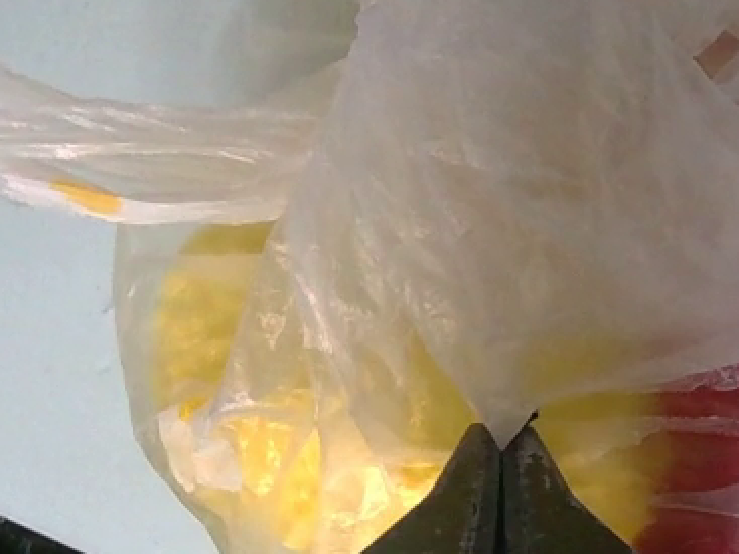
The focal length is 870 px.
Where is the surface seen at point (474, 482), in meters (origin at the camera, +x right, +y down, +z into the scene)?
(0.014, 0.027, 0.111)

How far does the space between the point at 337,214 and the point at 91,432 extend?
5.79 inches

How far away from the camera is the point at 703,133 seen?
0.434 feet

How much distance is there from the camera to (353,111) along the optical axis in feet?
0.472

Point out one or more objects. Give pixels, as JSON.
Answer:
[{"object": "film", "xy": [502, 436]}]

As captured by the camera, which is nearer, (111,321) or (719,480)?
(719,480)

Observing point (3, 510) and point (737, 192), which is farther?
point (3, 510)

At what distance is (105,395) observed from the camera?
261 mm

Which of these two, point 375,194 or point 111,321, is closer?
point 375,194

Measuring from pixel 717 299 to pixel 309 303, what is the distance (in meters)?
0.068

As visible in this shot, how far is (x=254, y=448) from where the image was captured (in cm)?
16.2

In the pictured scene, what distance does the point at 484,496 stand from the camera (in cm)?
10.7

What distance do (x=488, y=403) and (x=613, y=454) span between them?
0.102 ft

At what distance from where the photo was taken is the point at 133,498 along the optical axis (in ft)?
0.844

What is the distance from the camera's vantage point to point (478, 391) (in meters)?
0.134

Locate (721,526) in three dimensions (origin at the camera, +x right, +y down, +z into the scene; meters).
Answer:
(0.064, 0.046, 0.148)

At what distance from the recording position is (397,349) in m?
0.142

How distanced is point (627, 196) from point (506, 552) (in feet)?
0.203
